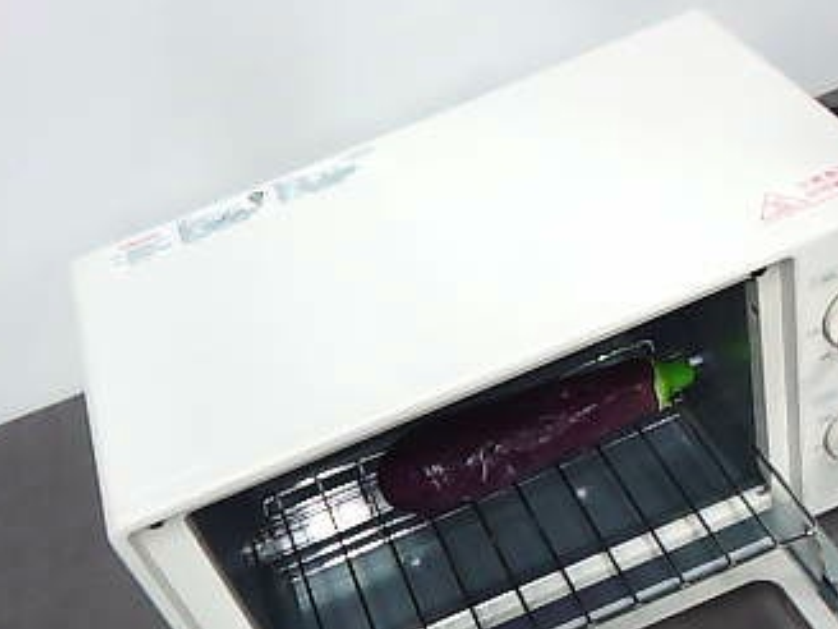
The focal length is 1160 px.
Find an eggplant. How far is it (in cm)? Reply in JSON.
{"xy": [463, 456], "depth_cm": 55.5}
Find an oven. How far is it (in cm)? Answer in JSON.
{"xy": [647, 208], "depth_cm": 50.4}
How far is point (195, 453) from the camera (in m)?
0.47
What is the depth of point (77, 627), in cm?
70.6
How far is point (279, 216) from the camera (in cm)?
57.5
